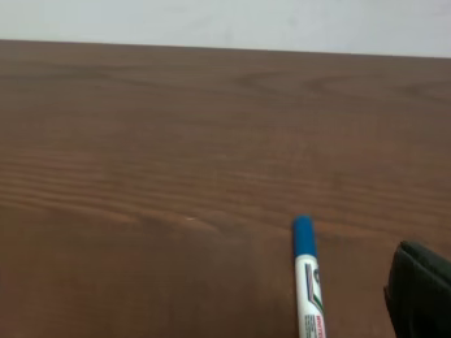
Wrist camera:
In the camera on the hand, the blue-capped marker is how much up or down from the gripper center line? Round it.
down 0.14 meters
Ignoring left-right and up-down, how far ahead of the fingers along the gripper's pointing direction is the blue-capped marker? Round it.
0.11 meters
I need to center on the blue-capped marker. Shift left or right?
right
